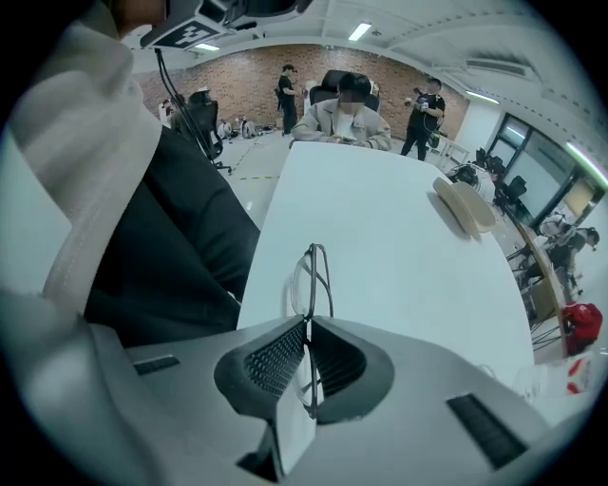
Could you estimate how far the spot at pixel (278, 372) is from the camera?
Around 2.8 inches.
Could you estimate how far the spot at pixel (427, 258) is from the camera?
Around 7.3 inches.
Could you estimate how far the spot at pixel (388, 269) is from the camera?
Around 6.9 inches.
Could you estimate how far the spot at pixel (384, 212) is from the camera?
Around 9.4 inches.
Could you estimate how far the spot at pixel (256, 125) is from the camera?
Around 127.9 inches.
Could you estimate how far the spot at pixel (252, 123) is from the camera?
Around 113.2 inches.
